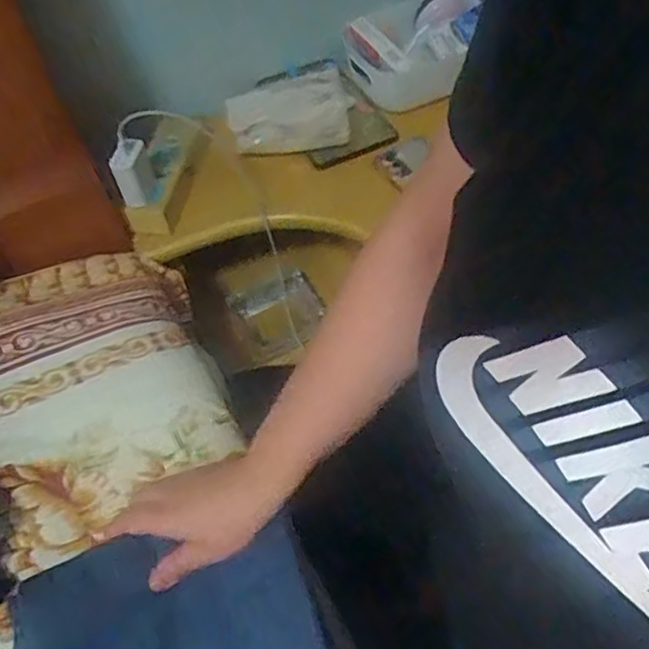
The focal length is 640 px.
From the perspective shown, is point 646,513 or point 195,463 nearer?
point 646,513

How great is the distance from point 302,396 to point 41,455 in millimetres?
256

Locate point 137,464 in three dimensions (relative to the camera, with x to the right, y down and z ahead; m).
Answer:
(-0.154, 0.116, 0.546)

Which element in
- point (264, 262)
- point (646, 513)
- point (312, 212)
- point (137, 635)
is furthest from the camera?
point (264, 262)

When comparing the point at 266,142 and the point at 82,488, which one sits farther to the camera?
the point at 266,142

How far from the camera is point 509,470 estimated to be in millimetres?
242

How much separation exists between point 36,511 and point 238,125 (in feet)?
1.58

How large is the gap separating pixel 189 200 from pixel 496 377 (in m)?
0.63

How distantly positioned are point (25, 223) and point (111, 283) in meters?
0.11

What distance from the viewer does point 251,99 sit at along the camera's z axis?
0.78m

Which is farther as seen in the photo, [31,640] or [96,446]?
[96,446]

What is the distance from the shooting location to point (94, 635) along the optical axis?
469 mm

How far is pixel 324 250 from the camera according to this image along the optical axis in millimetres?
907

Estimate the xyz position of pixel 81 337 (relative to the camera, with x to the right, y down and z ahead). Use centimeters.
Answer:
(-22.5, 1.2, 60.6)

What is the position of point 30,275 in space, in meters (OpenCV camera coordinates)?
(-0.303, -0.051, 0.671)

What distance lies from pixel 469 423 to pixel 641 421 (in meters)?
0.07

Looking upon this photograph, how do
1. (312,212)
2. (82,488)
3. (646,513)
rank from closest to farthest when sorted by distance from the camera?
1. (646,513)
2. (82,488)
3. (312,212)

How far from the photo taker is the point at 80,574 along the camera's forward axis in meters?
0.49

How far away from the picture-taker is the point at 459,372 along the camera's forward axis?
26.1 centimetres

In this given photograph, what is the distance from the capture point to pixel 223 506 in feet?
1.49

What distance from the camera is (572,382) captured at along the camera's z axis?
0.736 feet

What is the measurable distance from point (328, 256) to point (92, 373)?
40.6cm

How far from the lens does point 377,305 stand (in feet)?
1.35
